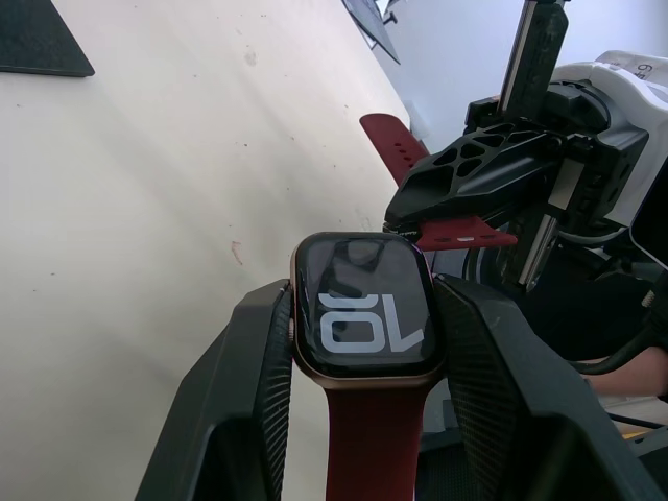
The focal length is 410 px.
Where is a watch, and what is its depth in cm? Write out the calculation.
Pixel: (367, 336)
Opposite edges: (301, 368), (443, 364)
Size in pixels = √((443 − 301)² + (368 − 364)²) = 142 px
Actual size ≈ 2.9 cm
Depth = focal length × actual size / size in pixels = 410 × 2.9 / 142 = 8.4 cm
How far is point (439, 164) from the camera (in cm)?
13.2
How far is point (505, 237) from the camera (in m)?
0.116
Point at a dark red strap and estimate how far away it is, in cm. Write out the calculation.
Pixel: (374, 425)
Opposite edges: (329, 444), (419, 444)
Size in pixels = 419 − 329 = 90 px
Actual size ≈ 2.0 cm
Depth = focal length × actual size / size in pixels = 410 × 2.0 / 90 = 9.1 cm
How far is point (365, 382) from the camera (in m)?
0.083
